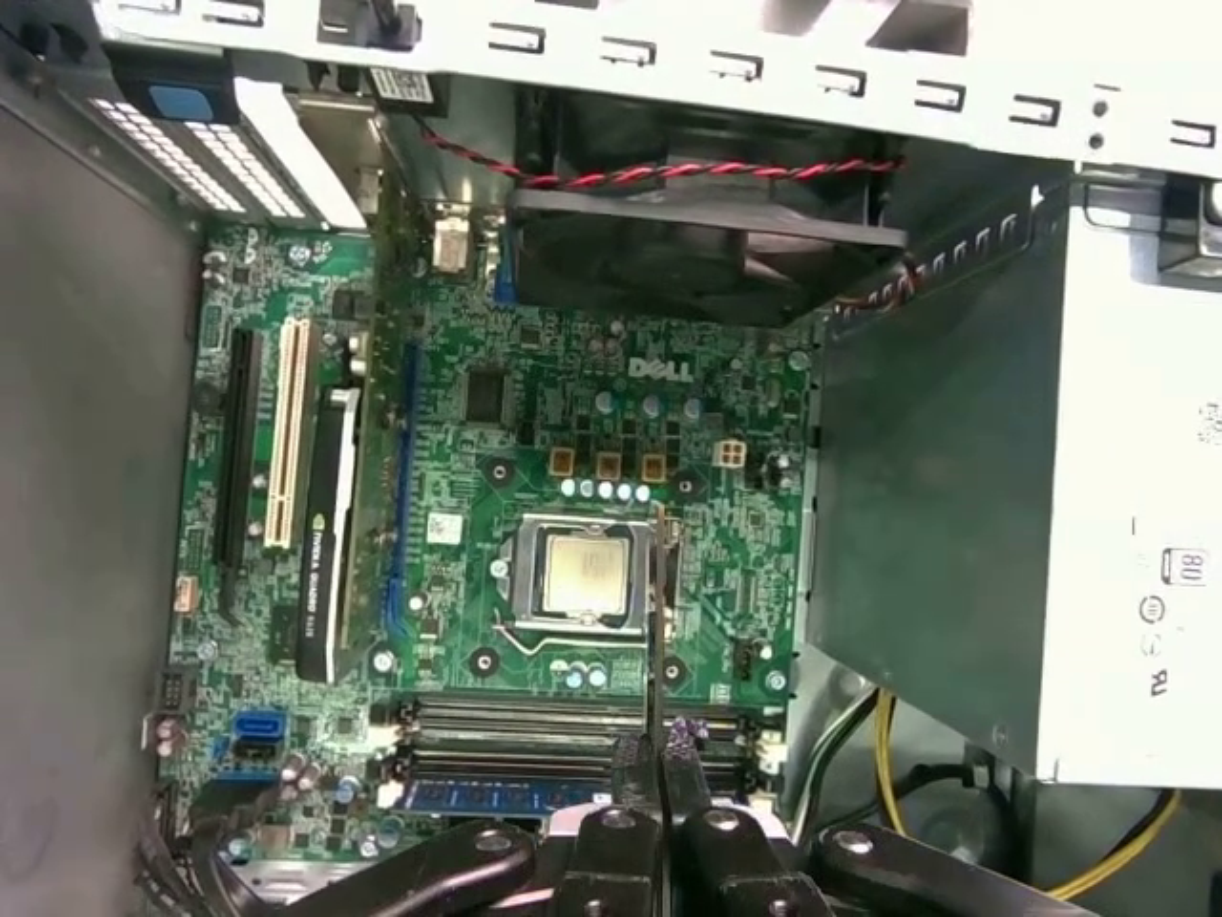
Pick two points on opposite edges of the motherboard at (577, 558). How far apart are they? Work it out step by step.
Physical span ≈ 24.8 cm
Opposite edges: (183, 510), (803, 586)
Apparent span = sqrt((803 - 183)^2 + (586 - 510)^2) = 625 px
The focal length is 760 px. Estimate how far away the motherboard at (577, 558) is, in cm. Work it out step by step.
Distance from the camera = focal length * physical span / apparent span = 760 * 24.8 / 625 = 30.2 cm
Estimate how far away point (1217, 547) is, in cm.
17.8
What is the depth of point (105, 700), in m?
0.251
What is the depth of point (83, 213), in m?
0.222
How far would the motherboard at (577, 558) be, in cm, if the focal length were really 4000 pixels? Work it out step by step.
Distance from the camera = focal length * physical span / apparent span = 4000 * 24.8 / 625 = 158.7 cm
